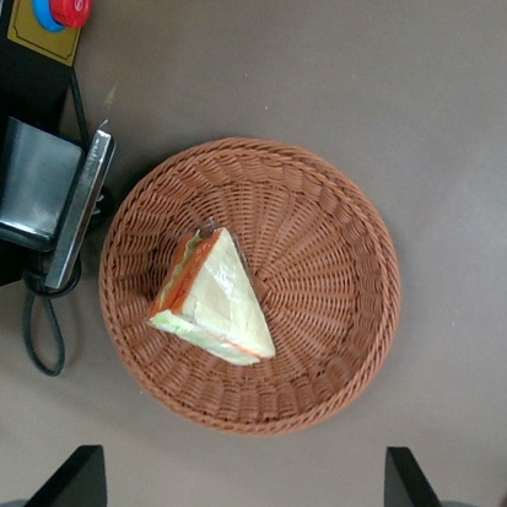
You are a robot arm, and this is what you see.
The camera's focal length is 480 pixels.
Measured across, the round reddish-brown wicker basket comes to 290 mm.
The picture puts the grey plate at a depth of 451 mm.
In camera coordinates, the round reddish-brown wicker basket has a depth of 474 mm.
